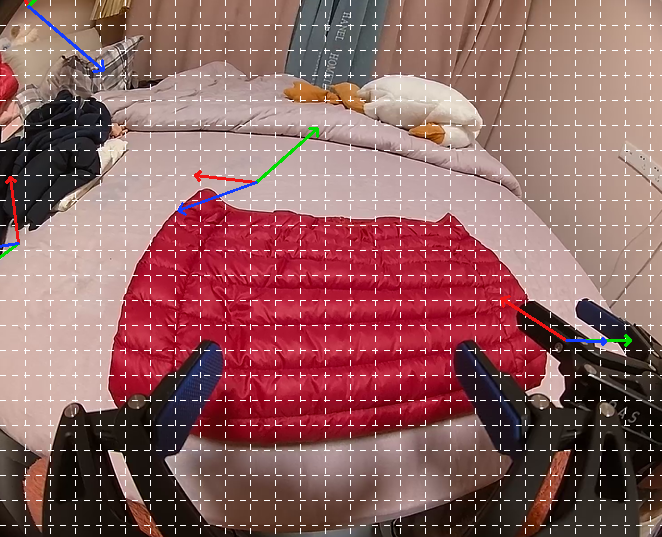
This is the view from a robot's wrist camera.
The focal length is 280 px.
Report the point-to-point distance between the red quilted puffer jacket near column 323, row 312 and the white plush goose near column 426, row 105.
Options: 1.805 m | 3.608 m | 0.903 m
0.903 m
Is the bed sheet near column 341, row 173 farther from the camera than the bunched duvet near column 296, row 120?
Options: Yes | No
No
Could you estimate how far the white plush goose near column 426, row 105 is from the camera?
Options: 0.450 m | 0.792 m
0.792 m
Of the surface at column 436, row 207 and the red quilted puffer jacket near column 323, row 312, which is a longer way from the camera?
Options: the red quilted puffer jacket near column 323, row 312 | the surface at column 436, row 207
the surface at column 436, row 207
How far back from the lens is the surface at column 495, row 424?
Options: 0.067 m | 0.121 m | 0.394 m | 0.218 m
0.067 m
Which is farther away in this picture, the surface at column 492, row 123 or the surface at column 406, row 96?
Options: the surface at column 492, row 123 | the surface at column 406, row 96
the surface at column 492, row 123
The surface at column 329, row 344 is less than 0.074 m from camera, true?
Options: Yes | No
No
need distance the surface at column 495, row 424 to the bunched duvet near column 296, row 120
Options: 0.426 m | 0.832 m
0.832 m
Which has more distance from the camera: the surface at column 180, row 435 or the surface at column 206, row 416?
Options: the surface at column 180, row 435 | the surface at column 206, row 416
the surface at column 206, row 416
